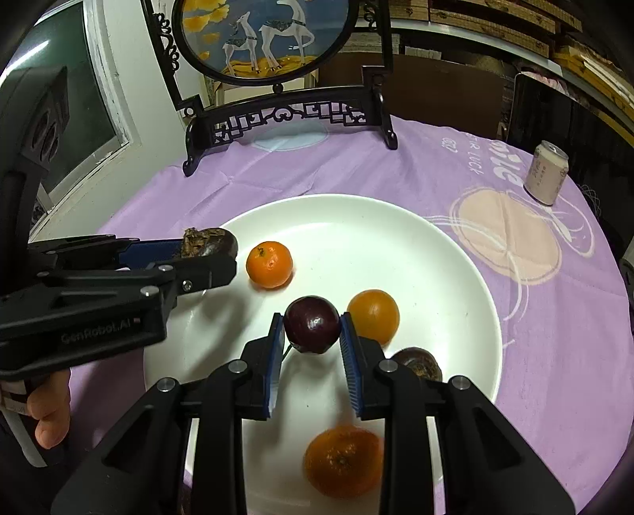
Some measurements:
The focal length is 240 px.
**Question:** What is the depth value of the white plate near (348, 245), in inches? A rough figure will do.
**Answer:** Roughly 8 inches

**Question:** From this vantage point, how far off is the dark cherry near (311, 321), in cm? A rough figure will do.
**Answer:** Roughly 11 centimeters

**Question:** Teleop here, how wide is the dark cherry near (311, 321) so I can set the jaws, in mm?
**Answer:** Roughly 26 millimeters

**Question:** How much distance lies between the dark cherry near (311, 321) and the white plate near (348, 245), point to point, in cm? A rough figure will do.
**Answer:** Roughly 12 centimeters

